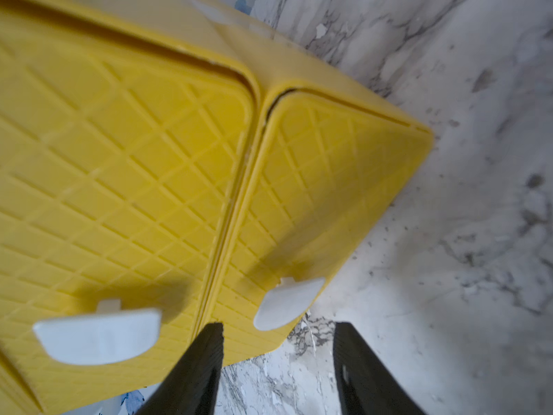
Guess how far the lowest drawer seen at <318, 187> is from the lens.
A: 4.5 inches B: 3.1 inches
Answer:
B
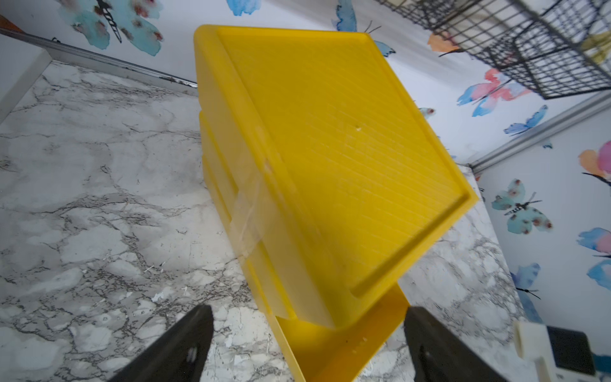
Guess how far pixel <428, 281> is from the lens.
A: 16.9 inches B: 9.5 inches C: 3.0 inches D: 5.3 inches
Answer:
A
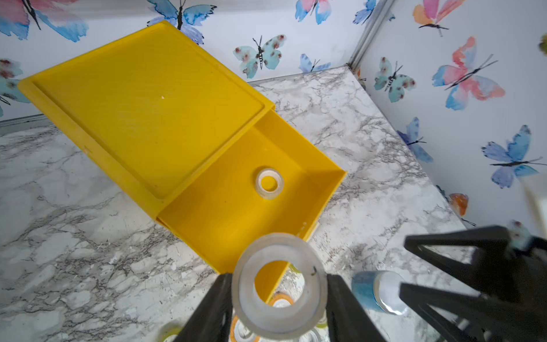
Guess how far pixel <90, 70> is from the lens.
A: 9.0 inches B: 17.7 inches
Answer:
A
